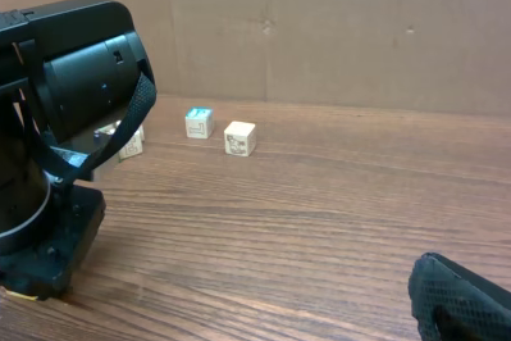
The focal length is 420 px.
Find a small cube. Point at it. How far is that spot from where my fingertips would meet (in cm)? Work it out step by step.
Where the fingertips would meet: pixel (211, 273), depth ~ 9.5 cm
Small cube: pixel (240, 132), depth ~ 49.2 cm
Forward = object depth - fingertip depth = 49.2 - 9.5 = 39.7 cm
Right of the fingertips ~ 3.3 cm
Down from the fingertips ~ -2.0 cm
Distance = sqrt(forward**2 + right**2 + down**2) = sqrt(39.7**2 + 3.3**2 + (-2.0)**2) = 39.9 cm
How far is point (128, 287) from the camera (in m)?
0.332
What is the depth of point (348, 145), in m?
0.505
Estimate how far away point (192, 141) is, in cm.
54.5
